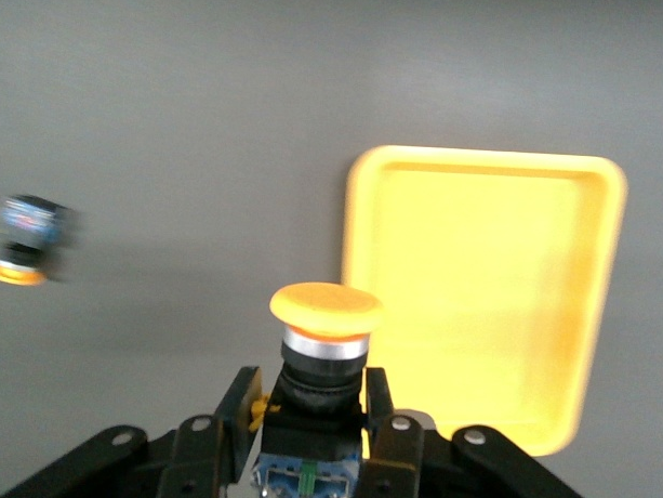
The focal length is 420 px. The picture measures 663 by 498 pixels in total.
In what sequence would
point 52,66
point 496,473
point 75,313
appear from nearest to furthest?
1. point 496,473
2. point 52,66
3. point 75,313

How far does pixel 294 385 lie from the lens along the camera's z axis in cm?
13.4

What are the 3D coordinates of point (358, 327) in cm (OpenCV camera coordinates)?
(0.8, 2.4, 12.8)

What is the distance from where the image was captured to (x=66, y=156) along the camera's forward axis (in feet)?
1.28

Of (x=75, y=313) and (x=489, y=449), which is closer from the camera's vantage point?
(x=489, y=449)

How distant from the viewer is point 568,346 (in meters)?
0.46

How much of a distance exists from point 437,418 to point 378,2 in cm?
44.0

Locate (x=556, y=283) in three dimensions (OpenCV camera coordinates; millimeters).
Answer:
(243, 37, 450)

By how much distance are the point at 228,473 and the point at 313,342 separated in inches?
1.77

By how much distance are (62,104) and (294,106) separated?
0.696 feet

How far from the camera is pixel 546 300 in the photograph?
45.4 cm

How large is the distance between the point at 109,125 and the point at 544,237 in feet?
1.46

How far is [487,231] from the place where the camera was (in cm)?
43.1

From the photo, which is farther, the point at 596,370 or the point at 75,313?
the point at 596,370

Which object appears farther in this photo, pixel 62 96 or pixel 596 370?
pixel 596 370

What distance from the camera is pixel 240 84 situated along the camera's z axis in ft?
1.26

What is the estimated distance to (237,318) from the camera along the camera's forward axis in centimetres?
43.9

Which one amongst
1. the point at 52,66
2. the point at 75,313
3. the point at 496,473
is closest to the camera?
the point at 496,473

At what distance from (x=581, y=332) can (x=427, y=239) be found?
193mm

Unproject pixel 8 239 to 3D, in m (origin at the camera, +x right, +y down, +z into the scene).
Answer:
(-0.316, -0.009, 0.404)

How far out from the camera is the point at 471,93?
1.313 feet

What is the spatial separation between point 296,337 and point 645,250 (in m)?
0.48

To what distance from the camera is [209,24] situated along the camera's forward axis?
37.1cm
